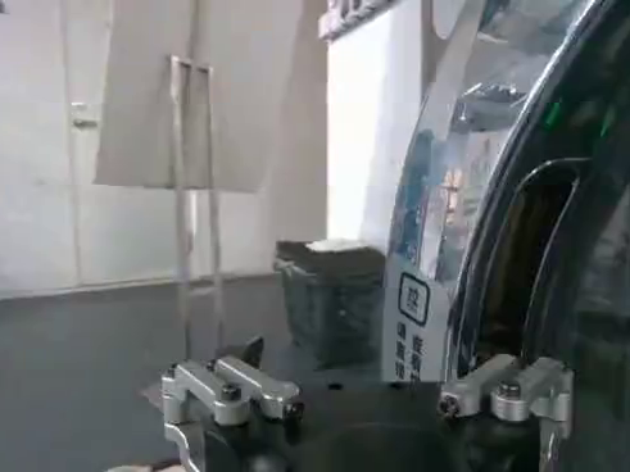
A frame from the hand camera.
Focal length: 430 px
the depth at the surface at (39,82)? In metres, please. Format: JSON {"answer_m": 2.799}
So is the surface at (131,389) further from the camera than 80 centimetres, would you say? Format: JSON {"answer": true}
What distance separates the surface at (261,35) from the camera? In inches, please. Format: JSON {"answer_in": 58.3}
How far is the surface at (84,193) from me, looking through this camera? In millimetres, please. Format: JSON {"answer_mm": 2955}
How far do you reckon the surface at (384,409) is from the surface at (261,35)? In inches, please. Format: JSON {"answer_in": 61.0}
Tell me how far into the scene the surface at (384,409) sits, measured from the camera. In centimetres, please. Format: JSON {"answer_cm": 13.8}
